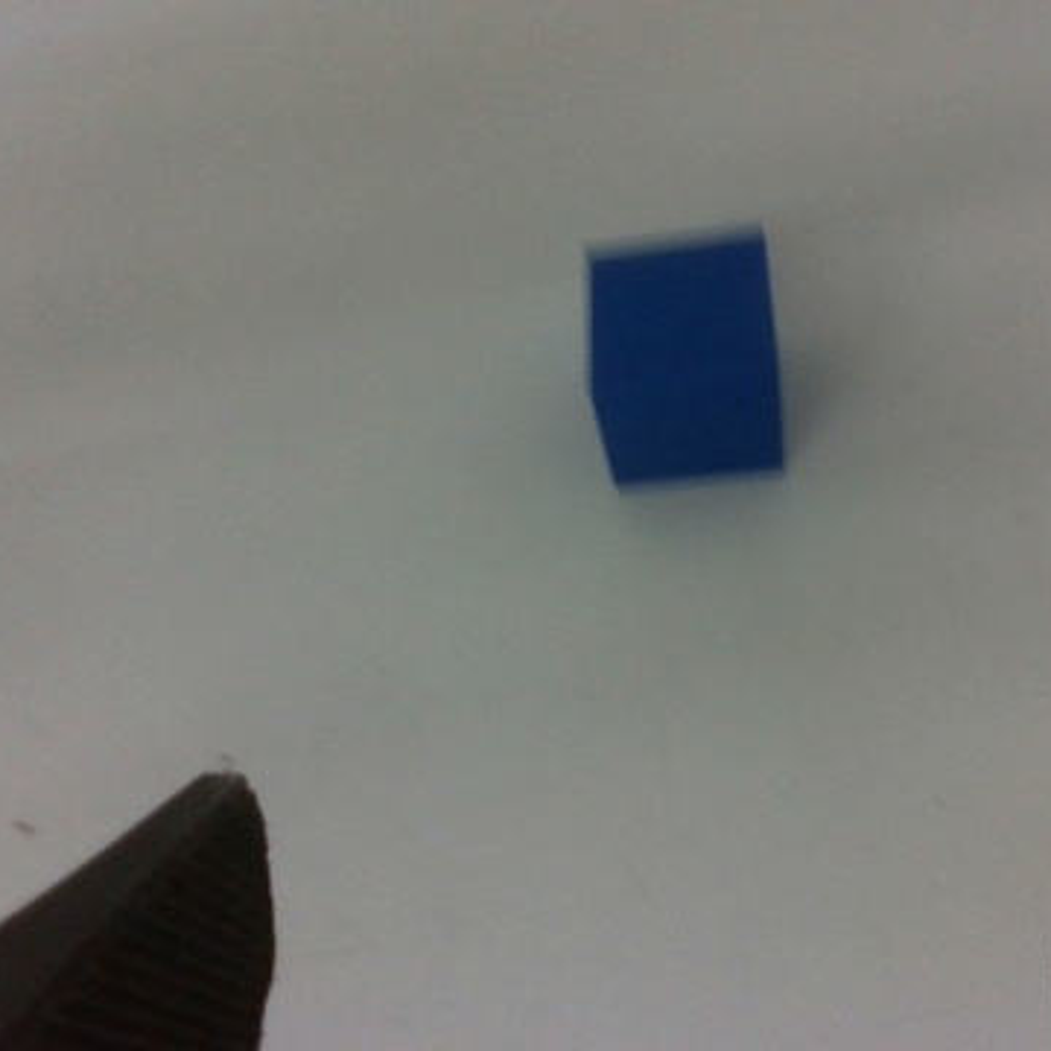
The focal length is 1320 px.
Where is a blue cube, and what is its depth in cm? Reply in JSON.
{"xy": [684, 331], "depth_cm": 34.5}
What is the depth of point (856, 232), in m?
0.421
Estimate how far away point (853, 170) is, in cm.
43.6
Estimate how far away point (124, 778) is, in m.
0.355
